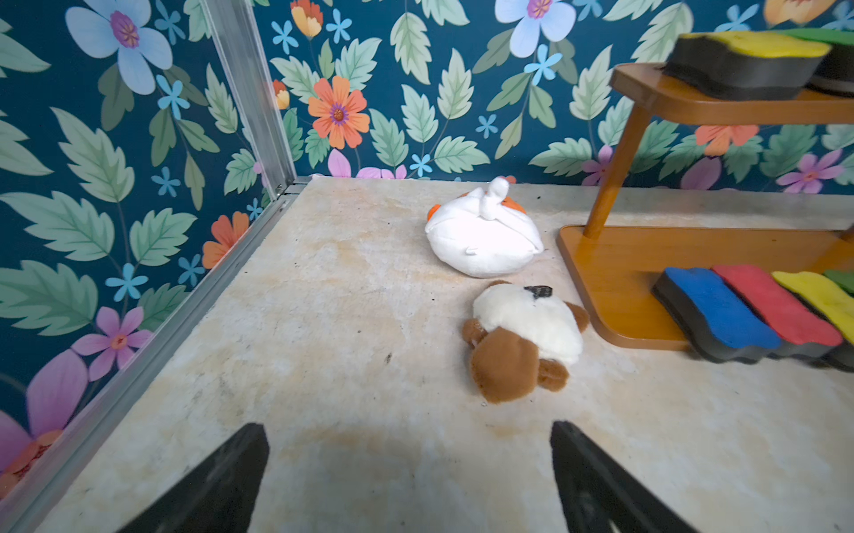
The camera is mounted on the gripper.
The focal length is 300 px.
[request] Any idea how wide the brown-and-white plush is in inches? No need to be exact. Leave out the unit.
[reply] 3
[request] Give me the range from the camera to the brown-and-white plush. In inches, please. No need to be exact. Leave out the unit.
[reply] 8
